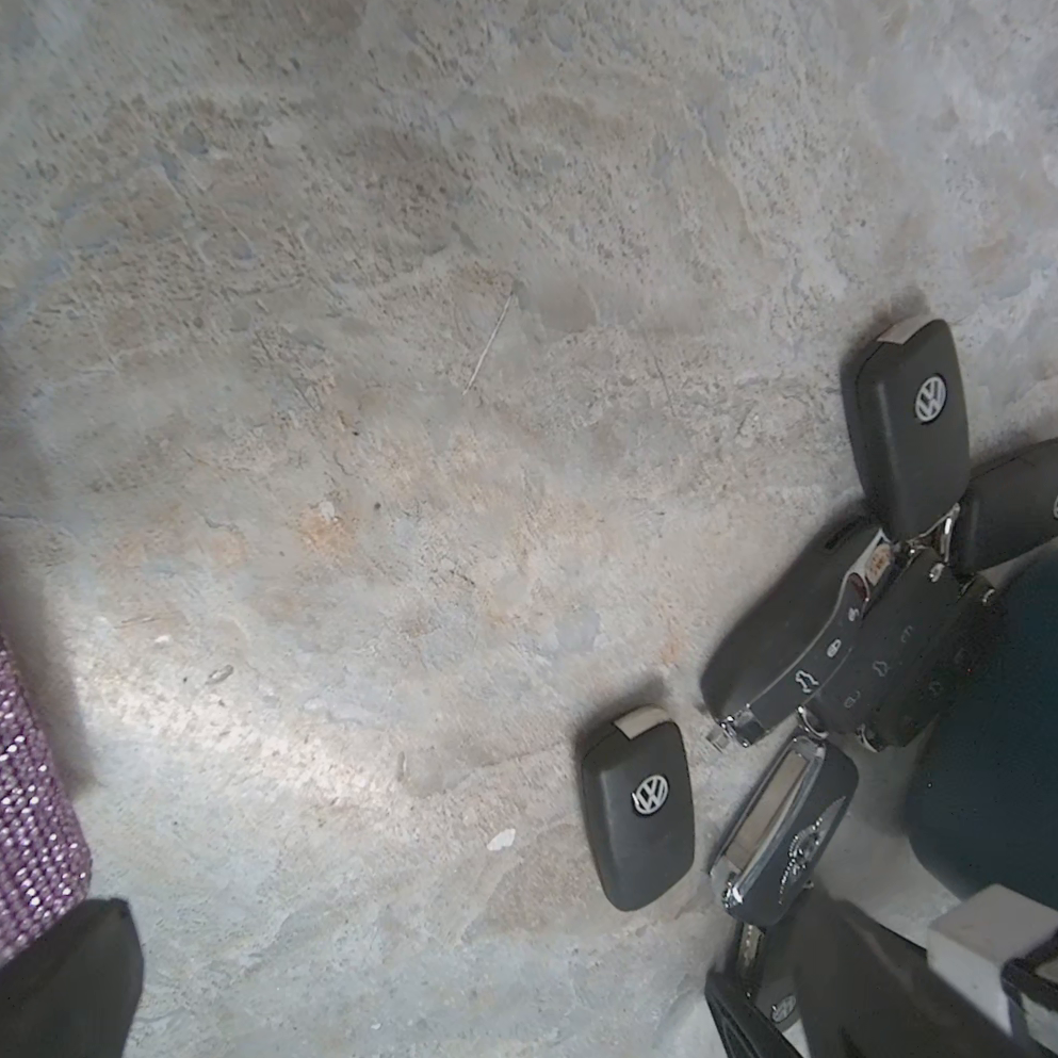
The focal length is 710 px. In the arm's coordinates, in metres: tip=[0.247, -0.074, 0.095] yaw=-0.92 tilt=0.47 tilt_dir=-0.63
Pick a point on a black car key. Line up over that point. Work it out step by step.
Black car key: at (905, 393)
Going straight down, the gripper lands at: (311, 636)
Error right in the image ~ 0.167 m
Error up in the image ~ 0.044 m
Image right, in the arm's axes = (cos(yaw), sin(yaw)) = (cos(-0.92), sin(-0.92)) = (0.606, -0.796)
Image up, in the arm's axes = (-sin(yaw), cos(yaw)) = (0.796, 0.606)
Move = error right * image right + error up * image up = 0.167 * (0.606, -0.796) + 0.044 * (0.796, 0.606) = (0.136, -0.106) m
Goal = tip + move = (0.247, -0.074) + (0.136, -0.106) = (0.383, -0.180) m
Length of the move = sqrt(0.136**2 + (-0.106)**2) = 0.172 m
Lined up to begin with (within 0.02 m)? 0.172 >= 0.02, so no
